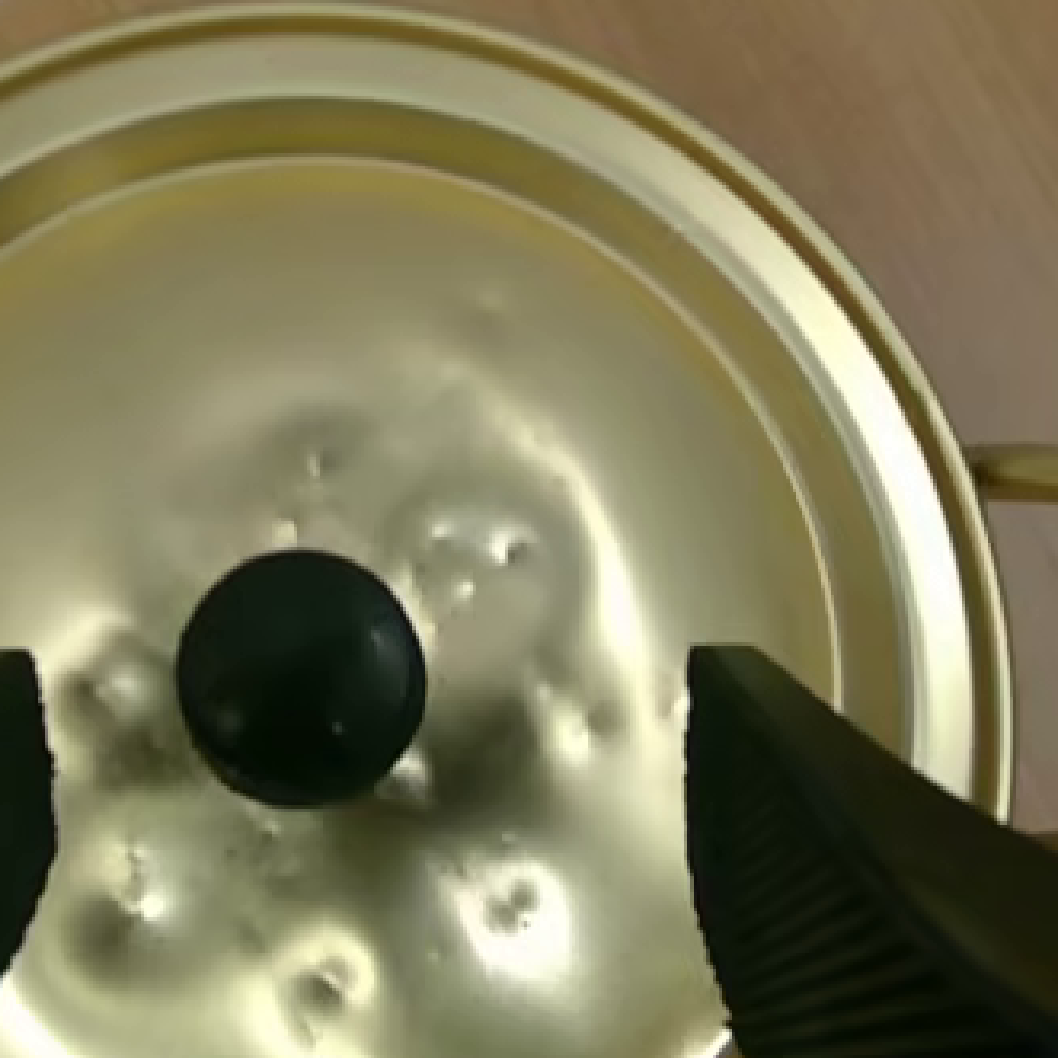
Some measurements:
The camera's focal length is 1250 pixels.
In standard image coordinates, where y grows downward, which of the knob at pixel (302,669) or the lid has the smaller y value?

the lid

Once the picture is rotated 180 degrees, which would have the larger top-origin y pixel value, the lid or the knob?

the lid

Suppose the knob gets flicked horizontally so it crosses the whole picture before leaving. Does it go left or right?

right

